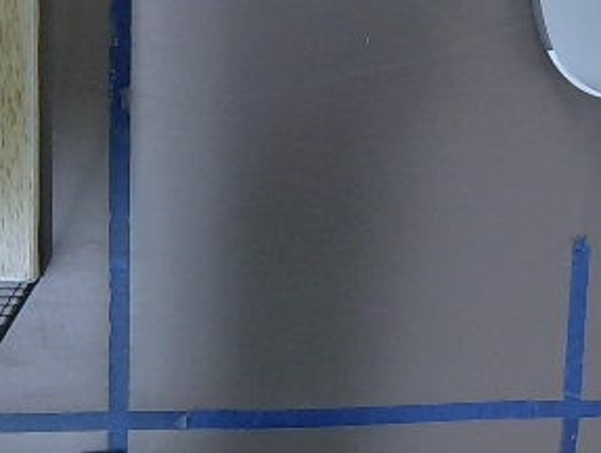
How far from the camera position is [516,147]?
496 millimetres

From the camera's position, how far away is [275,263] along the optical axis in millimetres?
501

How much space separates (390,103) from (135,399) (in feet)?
0.65

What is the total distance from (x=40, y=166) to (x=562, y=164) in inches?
10.34

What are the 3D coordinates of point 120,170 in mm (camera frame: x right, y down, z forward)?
(-88, -28, 482)

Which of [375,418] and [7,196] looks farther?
[375,418]

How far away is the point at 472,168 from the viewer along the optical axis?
1.629ft

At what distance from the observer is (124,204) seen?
486 millimetres

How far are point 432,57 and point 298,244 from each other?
11.7cm

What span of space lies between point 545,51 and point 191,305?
0.726ft

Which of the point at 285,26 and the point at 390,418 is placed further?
the point at 390,418

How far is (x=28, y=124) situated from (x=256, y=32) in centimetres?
11.6

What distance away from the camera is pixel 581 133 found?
1.628 feet

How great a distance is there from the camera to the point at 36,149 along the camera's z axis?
0.46 meters

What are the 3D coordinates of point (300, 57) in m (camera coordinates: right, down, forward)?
(0.000, -0.083, 0.475)

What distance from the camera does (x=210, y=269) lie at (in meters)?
0.50

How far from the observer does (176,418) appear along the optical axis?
1.695 feet

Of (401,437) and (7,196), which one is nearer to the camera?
(7,196)

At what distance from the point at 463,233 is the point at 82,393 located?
210 mm

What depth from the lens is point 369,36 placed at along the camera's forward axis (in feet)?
1.56

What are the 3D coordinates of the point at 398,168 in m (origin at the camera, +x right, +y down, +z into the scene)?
(0.050, -0.029, 0.494)
